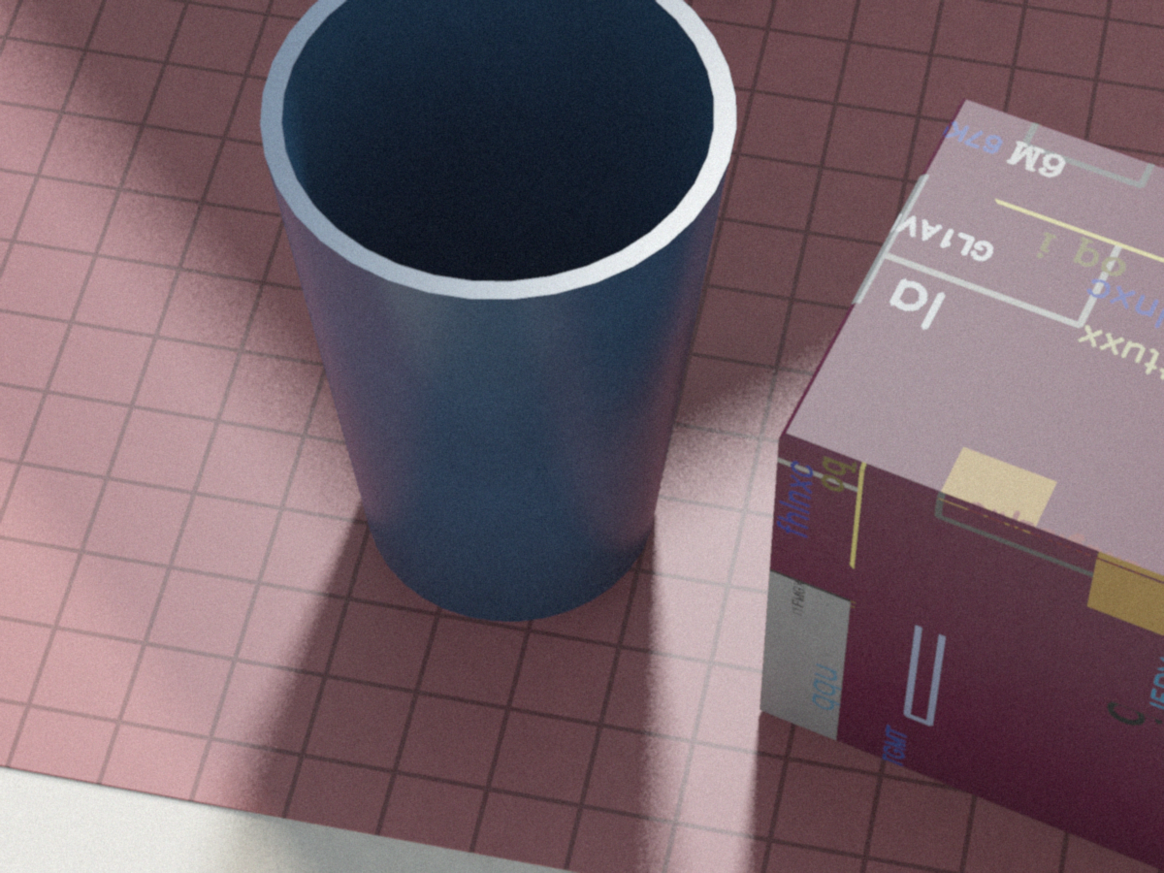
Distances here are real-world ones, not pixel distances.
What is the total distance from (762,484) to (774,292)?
4.0 centimetres

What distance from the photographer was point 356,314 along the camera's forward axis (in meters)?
0.523

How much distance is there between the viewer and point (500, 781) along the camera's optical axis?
0.575m

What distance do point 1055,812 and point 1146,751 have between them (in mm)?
29

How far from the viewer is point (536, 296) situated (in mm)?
506

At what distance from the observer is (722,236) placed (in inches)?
25.08

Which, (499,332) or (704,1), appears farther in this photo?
(704,1)

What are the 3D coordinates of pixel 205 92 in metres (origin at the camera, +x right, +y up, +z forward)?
(-0.067, 0.061, 0.656)

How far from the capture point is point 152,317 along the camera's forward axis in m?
0.627

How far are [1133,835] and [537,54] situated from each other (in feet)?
0.488

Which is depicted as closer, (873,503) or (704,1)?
(873,503)

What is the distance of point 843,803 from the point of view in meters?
0.572

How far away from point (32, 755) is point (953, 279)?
16.3 centimetres

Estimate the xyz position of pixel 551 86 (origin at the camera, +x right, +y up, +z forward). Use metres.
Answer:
(-0.005, 0.053, 0.562)

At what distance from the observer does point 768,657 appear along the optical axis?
568mm

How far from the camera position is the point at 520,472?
54.9cm

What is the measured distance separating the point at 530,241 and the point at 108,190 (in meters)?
0.093

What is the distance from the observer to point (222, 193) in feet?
2.109

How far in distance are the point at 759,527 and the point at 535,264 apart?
5.7cm

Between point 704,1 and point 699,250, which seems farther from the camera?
point 704,1

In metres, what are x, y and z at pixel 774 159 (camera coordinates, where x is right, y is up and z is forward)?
(0.034, 0.049, 0.647)
